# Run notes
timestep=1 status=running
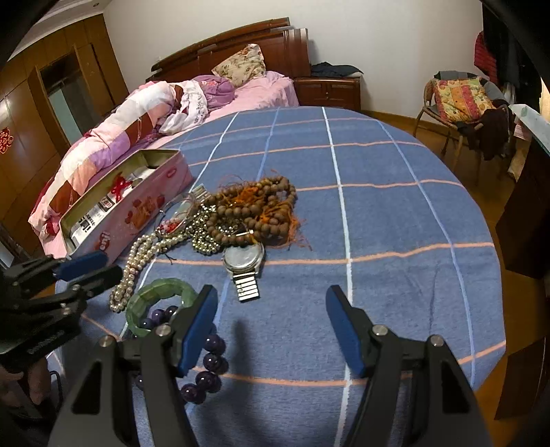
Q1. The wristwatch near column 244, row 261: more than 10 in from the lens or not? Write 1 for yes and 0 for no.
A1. 0

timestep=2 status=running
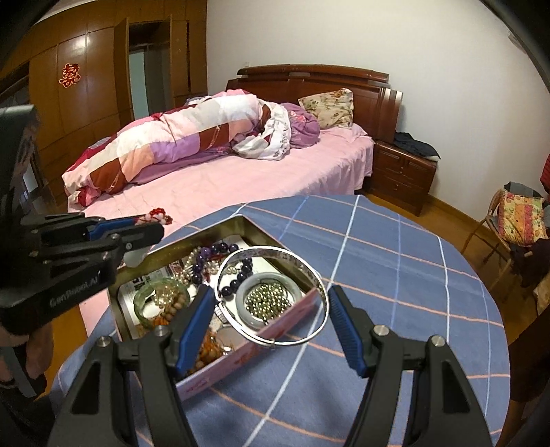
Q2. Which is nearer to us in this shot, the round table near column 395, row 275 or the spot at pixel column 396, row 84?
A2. the round table near column 395, row 275

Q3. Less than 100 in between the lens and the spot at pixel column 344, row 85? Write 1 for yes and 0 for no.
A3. 1

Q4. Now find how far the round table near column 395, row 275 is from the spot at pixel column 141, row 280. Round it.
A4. approximately 13 in

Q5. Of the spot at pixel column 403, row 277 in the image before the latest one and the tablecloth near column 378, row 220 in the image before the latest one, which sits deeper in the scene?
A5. the tablecloth near column 378, row 220 in the image before the latest one

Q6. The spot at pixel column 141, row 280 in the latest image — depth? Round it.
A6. approximately 9 in

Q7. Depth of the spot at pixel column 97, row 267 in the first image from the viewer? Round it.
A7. approximately 6 in

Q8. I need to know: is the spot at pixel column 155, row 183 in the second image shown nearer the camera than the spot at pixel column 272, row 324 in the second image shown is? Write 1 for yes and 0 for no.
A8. 0

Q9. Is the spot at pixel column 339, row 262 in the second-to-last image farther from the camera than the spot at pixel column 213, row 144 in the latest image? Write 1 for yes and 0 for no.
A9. 0

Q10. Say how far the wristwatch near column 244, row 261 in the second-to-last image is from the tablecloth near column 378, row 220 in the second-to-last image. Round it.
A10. approximately 5 in

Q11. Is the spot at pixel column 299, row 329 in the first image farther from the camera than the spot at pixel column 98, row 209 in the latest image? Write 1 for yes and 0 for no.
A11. 0

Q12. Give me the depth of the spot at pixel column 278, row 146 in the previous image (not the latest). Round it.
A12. approximately 11 in

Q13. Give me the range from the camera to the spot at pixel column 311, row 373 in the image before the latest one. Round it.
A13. approximately 4 in

